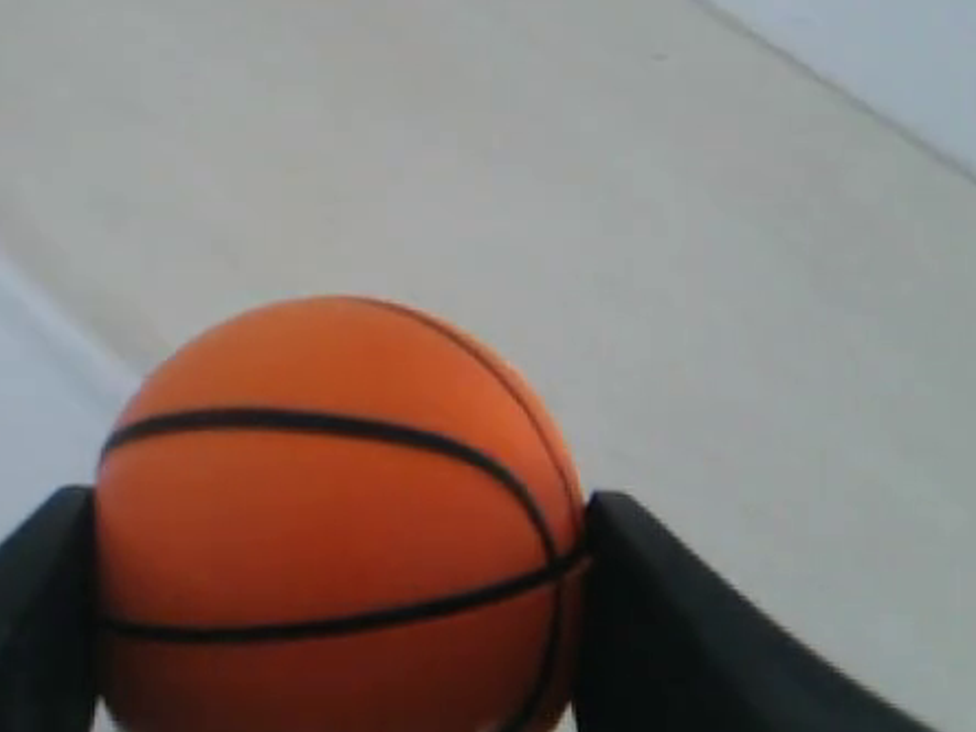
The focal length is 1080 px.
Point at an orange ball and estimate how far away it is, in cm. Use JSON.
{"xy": [339, 495], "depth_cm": 9.8}
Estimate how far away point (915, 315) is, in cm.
36.6
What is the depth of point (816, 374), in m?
0.351
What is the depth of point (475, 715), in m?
0.075
